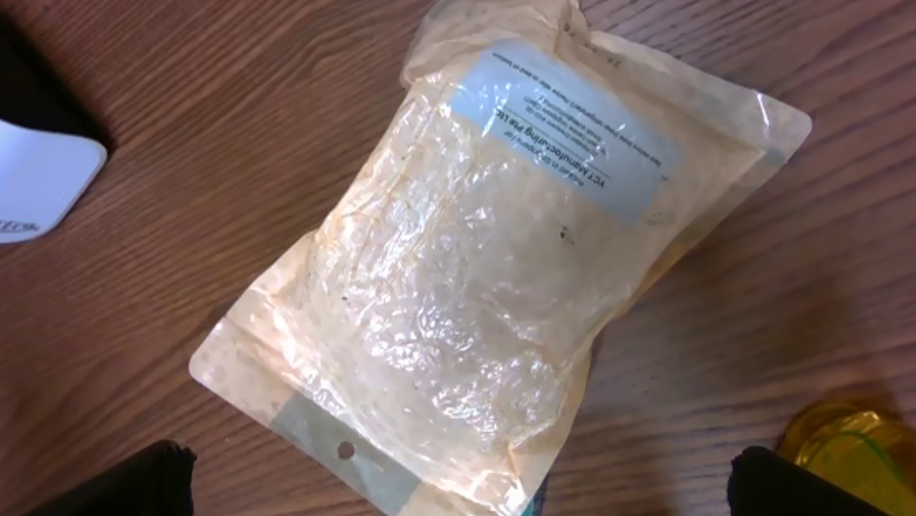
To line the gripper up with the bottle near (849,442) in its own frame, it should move 138 mm to the right and 66 mm down.
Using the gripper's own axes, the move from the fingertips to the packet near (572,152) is 34 mm to the right, 33 mm up and 116 mm forward.
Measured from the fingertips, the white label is 130 mm away.
